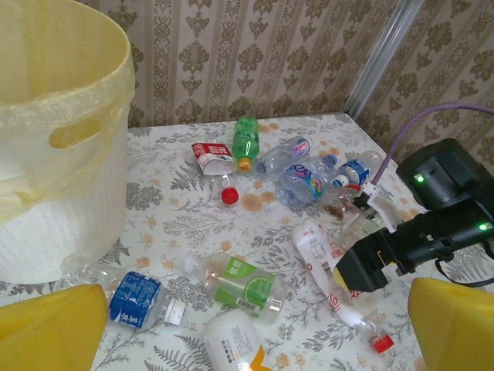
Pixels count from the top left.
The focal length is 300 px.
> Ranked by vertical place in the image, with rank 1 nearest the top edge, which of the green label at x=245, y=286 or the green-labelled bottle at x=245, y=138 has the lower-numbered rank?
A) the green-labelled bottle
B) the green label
A
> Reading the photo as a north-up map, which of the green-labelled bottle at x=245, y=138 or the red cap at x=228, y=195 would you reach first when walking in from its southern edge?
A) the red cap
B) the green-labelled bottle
A
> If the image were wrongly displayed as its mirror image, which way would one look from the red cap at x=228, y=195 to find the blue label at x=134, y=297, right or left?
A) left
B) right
B
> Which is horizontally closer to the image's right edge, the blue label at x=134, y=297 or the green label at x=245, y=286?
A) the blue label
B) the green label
B
